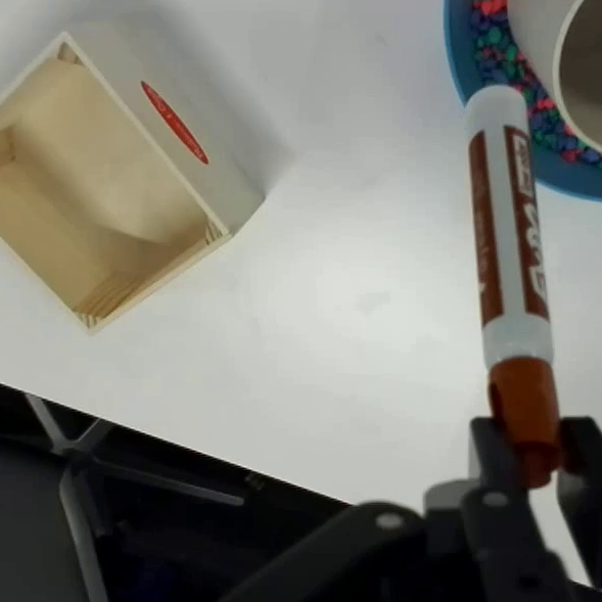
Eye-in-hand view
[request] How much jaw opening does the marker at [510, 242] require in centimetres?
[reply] Looks like 1.6 cm.
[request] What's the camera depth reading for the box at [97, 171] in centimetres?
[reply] Its depth is about 48.9 cm.
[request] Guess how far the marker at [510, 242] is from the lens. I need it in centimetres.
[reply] The depth is 18.6 cm.
